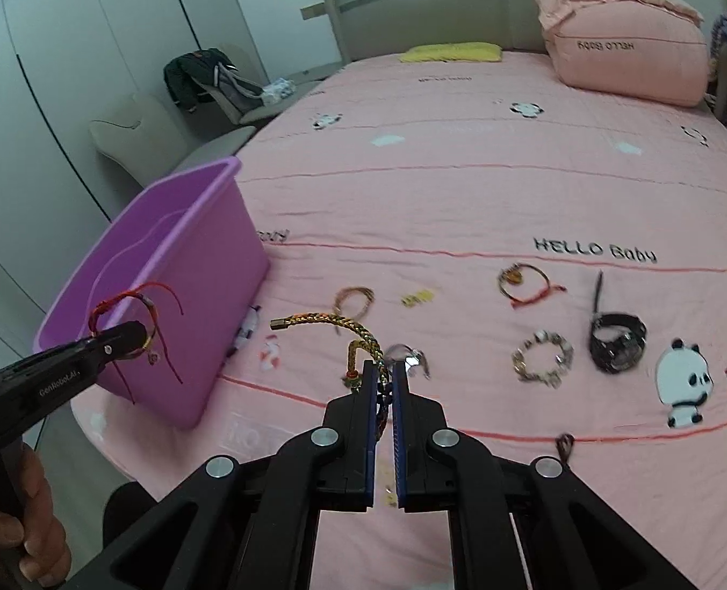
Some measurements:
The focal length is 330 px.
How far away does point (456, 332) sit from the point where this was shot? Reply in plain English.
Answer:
From the viewpoint of this photo, point (456, 332) is 356 millimeters away.
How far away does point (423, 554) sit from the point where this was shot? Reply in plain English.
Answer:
The camera is separated from point (423, 554) by 217 millimeters.
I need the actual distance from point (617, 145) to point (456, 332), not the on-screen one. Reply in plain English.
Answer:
distance from point (617, 145) to point (456, 332) is roughly 639 millimeters
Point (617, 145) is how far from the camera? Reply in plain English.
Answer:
The depth of point (617, 145) is 533 millimeters.
